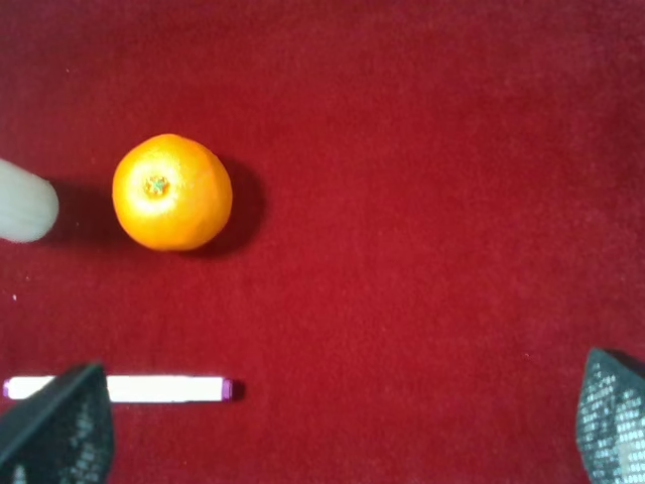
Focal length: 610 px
In which lateral direction, left or right, does the orange sit relative to the gripper? Reply in plain English.

Confirmed: left.

In this picture, how far from the camera is the orange? No need to be exact. Reply in plain English.

It's about 38cm away.

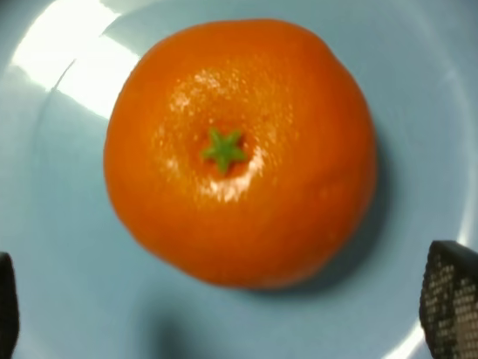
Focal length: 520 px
In this picture, how far from the camera is the orange? No need to be exact. Reply in plain English.

It's about 13cm away.

